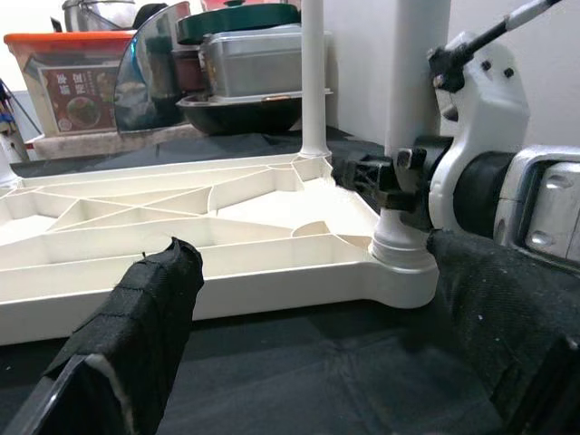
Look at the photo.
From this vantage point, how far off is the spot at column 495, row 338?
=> 0.075 m
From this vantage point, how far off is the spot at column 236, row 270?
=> 0.282 m
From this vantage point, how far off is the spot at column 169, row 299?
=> 0.080 m
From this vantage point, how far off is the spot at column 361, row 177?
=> 0.255 m
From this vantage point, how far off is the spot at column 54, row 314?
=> 0.241 m
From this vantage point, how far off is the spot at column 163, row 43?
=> 1.093 m
